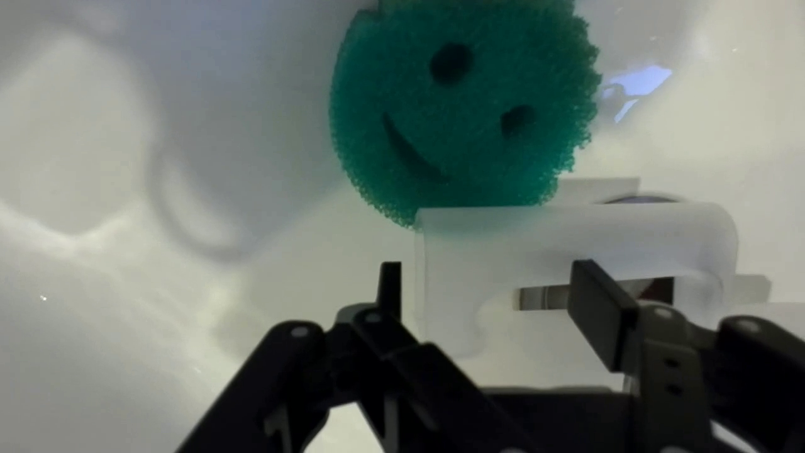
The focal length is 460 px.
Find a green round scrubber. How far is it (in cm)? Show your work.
Pixel: (465, 77)
Endpoints: (330, 112), (595, 112)
Size in pixels = 595 - 330 = 265 px
True size ≈ 9.6 cm
Distance = focal length × true size / size in pixels = 460 × 9.6 / 265 = 16.7 cm
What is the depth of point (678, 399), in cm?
8.4
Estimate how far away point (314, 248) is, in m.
0.222
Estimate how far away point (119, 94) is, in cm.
18.1
